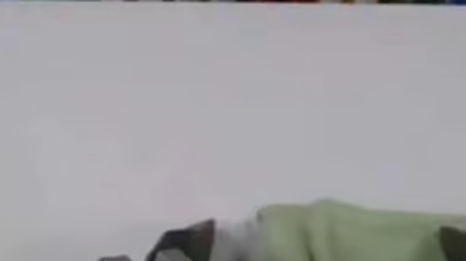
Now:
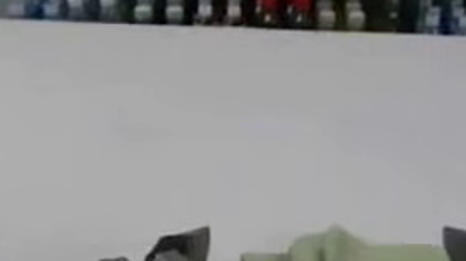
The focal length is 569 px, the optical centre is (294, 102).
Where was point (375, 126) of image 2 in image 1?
out of view
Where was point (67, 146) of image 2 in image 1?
out of view
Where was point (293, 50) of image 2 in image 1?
[330, 44]
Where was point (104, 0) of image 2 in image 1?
out of view
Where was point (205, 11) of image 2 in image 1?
out of view
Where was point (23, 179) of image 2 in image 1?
out of view
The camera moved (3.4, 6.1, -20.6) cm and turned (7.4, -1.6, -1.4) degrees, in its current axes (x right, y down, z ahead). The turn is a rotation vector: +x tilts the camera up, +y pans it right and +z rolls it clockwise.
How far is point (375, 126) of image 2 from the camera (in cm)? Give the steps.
In image 1: out of view, so can't triangulate
Depth by eye ~ 44.0 cm
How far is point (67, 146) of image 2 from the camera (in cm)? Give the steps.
In image 1: out of view, so can't triangulate
Depth by eye ~ 39.7 cm
